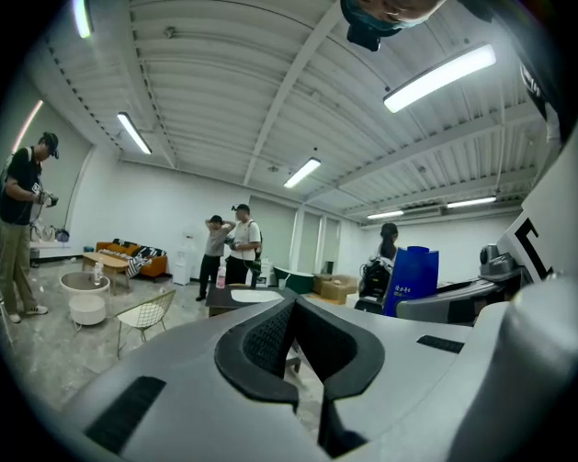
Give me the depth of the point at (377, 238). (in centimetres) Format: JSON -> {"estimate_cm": 458}
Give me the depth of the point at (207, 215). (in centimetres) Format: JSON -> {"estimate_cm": 311}
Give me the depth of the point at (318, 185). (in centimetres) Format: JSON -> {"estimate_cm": 328}
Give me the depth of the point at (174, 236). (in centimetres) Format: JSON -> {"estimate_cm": 273}
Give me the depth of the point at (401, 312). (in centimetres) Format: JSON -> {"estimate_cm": 12}
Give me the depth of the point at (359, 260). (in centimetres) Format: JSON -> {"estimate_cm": 501}
